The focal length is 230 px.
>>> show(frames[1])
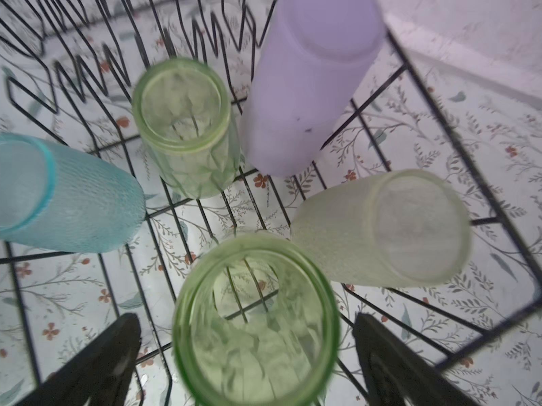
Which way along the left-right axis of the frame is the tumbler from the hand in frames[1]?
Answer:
Left
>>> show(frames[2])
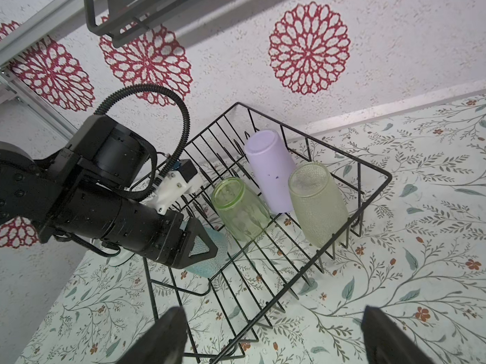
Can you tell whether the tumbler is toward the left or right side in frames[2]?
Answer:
Right
